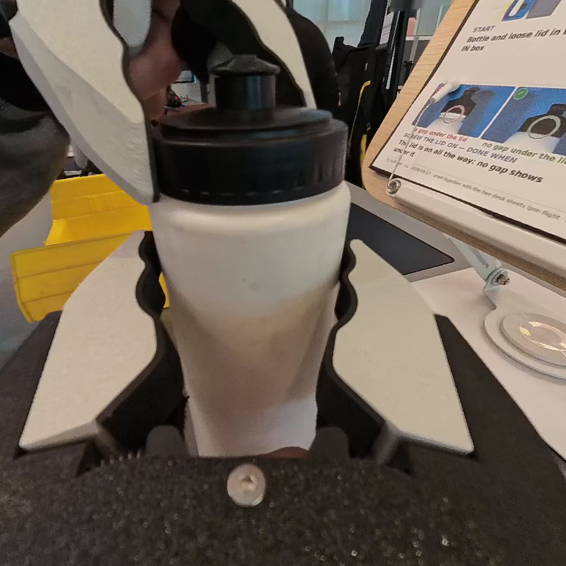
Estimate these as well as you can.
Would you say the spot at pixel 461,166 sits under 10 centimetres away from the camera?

No.

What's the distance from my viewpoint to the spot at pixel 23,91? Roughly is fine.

14 centimetres.

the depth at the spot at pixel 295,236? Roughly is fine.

9 centimetres.

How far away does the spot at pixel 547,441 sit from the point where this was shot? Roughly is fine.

23 centimetres.

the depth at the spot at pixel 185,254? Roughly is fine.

9 centimetres.

